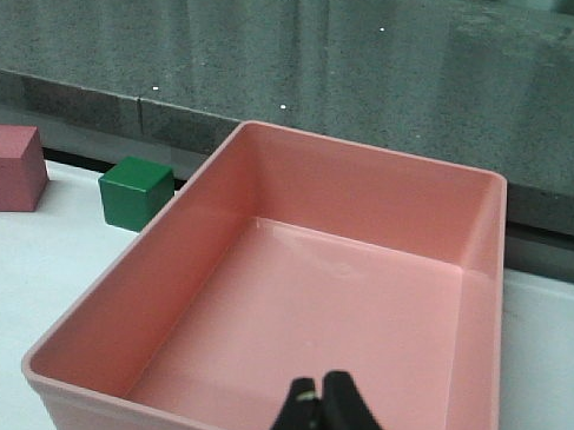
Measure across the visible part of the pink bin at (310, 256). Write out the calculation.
Actual span ≈ 25.3 cm
Opposite edges: (69, 311), (499, 325)
Span in the image = √((499 - 69)² + (325 - 311)²) = 430 px
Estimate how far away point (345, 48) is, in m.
0.738
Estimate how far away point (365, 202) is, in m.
0.542
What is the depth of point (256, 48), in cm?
69.8
